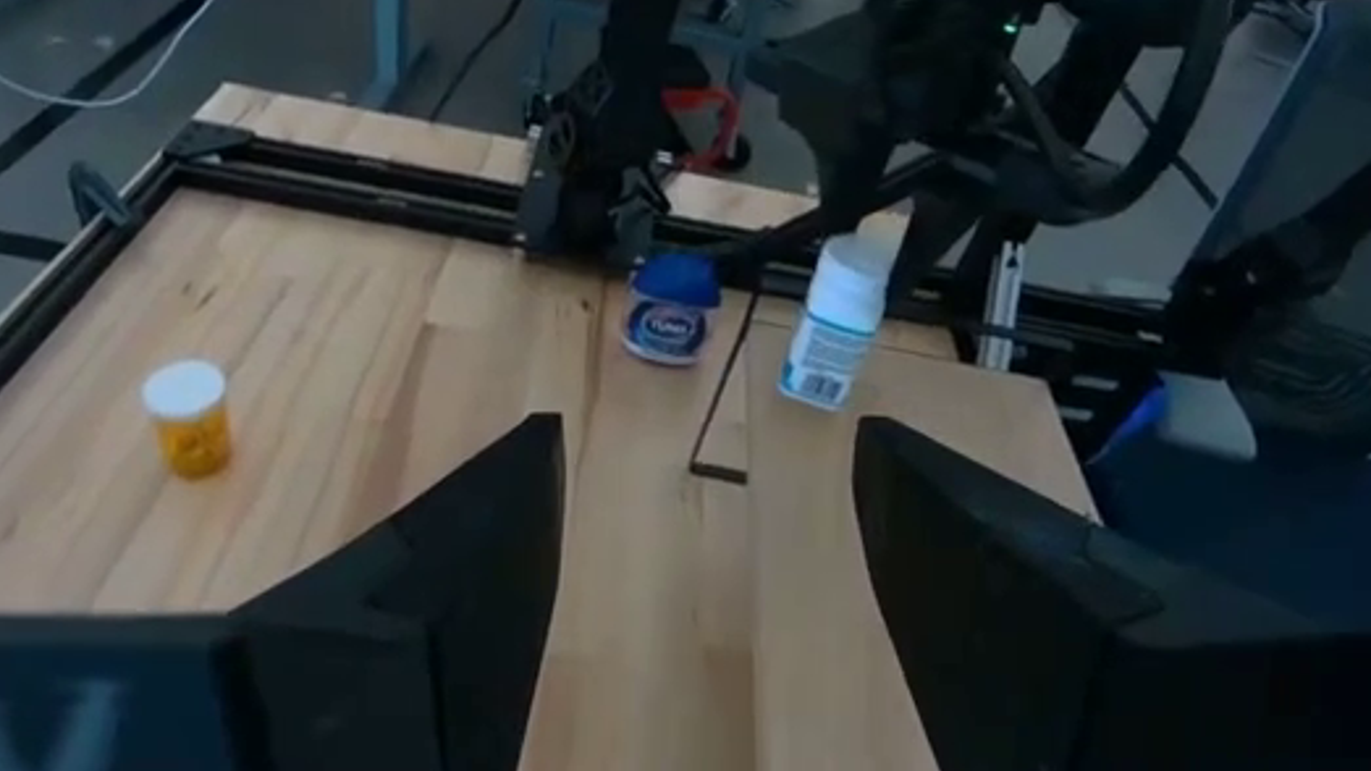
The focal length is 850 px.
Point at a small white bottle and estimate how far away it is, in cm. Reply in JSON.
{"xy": [853, 271], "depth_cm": 42.2}
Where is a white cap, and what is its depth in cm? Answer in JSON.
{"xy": [182, 389], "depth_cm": 51.5}
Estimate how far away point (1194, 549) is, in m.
1.058
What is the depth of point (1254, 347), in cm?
81.9
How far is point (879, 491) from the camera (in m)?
0.098
